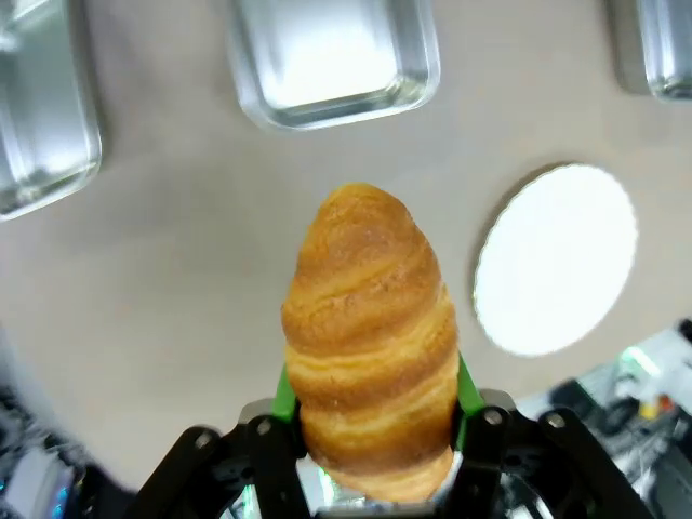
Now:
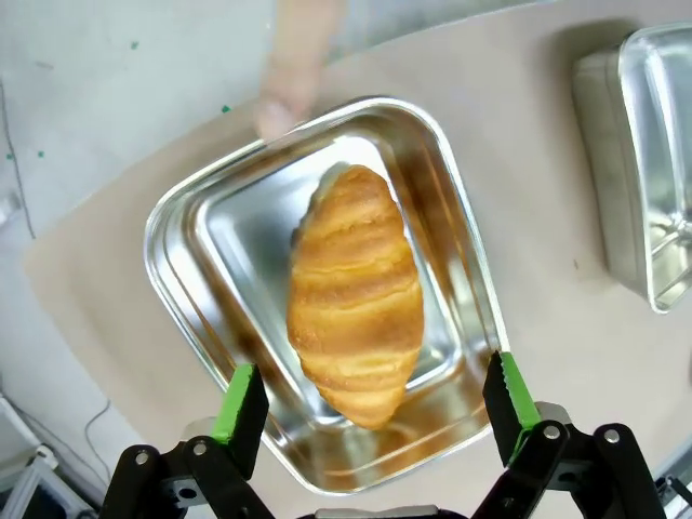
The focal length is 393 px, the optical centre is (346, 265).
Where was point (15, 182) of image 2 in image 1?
out of view
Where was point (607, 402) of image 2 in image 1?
hidden
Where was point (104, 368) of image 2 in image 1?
out of view
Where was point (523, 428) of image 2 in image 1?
on the gripper
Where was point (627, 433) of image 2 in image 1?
on the gripper
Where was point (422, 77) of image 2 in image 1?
out of view
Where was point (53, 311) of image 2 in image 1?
out of view
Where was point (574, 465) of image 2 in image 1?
on the gripper
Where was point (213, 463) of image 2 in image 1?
on the gripper
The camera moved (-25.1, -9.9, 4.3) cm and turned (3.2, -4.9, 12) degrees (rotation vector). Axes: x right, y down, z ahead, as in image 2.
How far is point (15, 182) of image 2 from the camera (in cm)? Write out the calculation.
In image 1: out of view, so can't triangulate
Estimated depth ≈ 89.0 cm
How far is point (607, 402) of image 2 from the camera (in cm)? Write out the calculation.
In image 1: hidden, so can't triangulate
Estimated depth ≈ 30.1 cm
